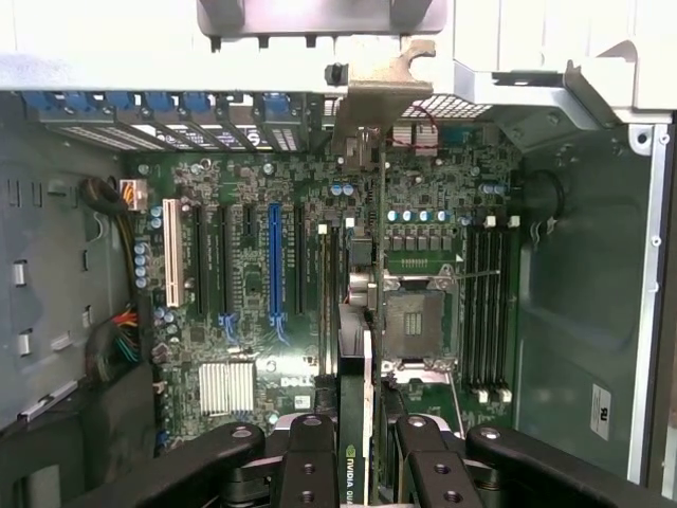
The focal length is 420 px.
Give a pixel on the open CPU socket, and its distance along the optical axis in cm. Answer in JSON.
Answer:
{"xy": [417, 318], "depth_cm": 35.3}

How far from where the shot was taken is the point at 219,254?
34.1 centimetres

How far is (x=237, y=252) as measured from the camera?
0.343 metres

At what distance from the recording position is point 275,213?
0.340 meters

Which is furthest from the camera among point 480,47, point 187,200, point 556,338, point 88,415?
point 480,47

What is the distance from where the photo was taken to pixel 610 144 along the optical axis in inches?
9.13

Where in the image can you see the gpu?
(366, 318)

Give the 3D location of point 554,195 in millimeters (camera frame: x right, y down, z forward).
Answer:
(157, -46, 299)

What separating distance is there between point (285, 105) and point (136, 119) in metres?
0.085

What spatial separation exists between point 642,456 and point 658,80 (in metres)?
0.188

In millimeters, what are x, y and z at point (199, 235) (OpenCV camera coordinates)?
(-111, -19, 335)

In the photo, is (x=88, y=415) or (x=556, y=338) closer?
(x=88, y=415)

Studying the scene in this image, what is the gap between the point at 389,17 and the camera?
0.345 metres

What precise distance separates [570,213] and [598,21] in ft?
0.664

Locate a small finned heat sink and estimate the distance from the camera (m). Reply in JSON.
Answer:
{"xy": [227, 386], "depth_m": 0.350}

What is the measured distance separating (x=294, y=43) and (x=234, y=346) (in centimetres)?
25.9

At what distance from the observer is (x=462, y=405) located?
0.363m

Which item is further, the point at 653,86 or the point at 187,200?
the point at 187,200

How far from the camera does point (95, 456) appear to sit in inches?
9.74

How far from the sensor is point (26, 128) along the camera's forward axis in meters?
0.223
